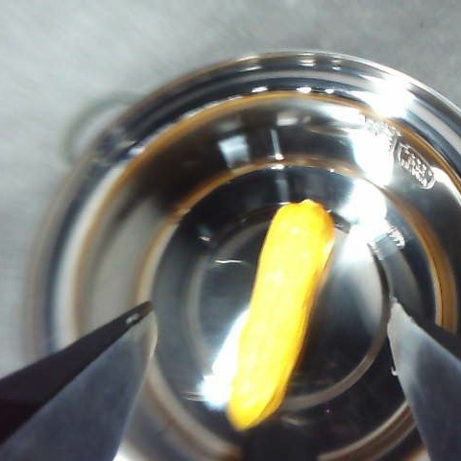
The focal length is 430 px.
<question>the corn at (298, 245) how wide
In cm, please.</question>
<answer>The breadth of the corn at (298, 245) is about 3.4 centimetres.</answer>
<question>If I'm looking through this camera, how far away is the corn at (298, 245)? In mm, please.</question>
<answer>From the viewpoint of this photo, the corn at (298, 245) is 249 millimetres away.</answer>
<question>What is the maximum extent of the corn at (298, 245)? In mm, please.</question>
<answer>Measured along its longest side, the corn at (298, 245) is about 133 millimetres.</answer>
